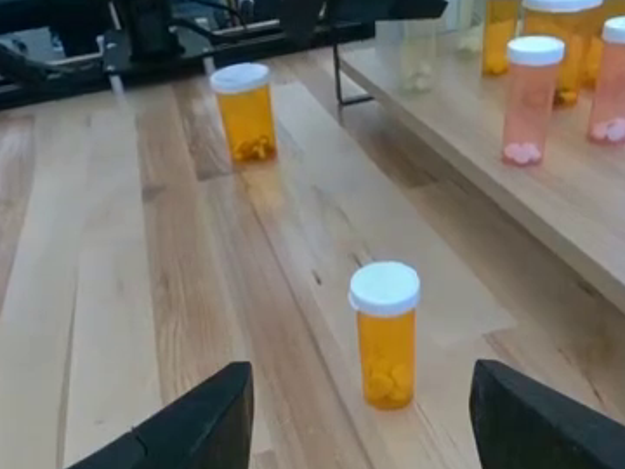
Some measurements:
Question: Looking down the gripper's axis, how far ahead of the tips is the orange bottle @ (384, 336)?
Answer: about 10.4 cm

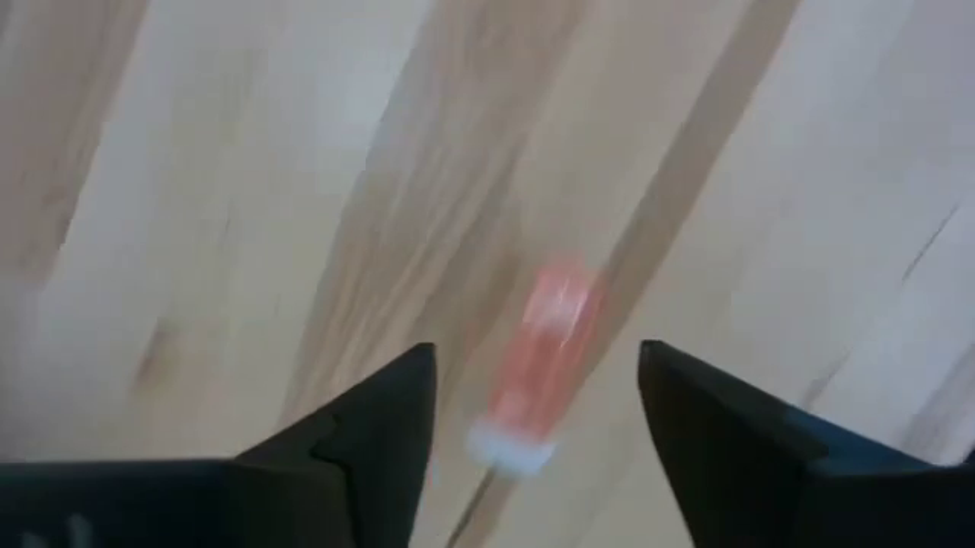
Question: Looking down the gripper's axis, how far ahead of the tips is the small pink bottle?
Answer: about 5.6 cm

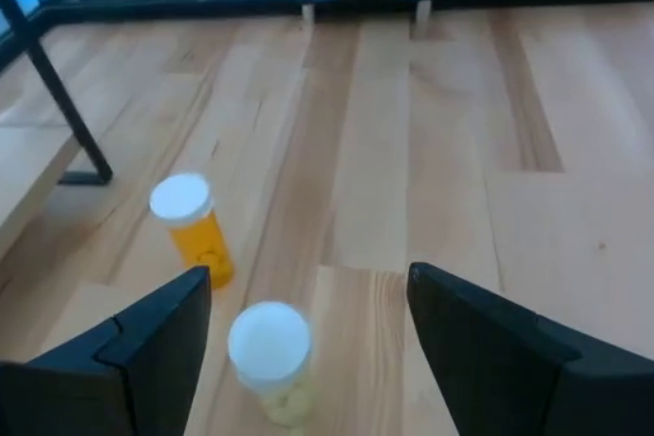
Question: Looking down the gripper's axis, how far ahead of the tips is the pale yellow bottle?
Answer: about 0.6 cm

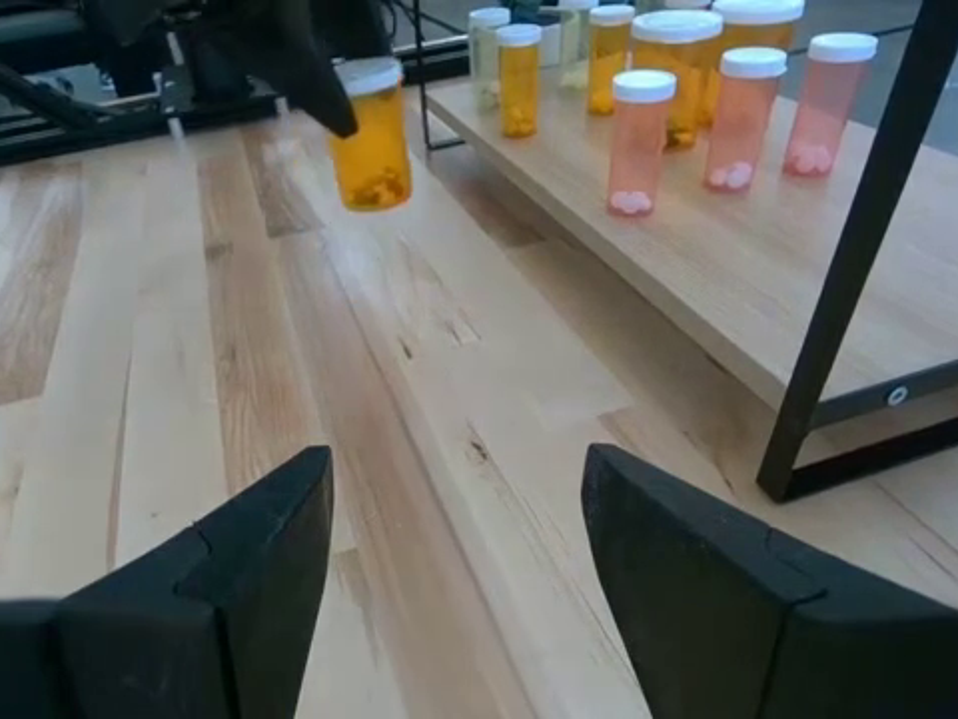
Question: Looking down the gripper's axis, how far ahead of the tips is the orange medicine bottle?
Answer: about 26.1 cm

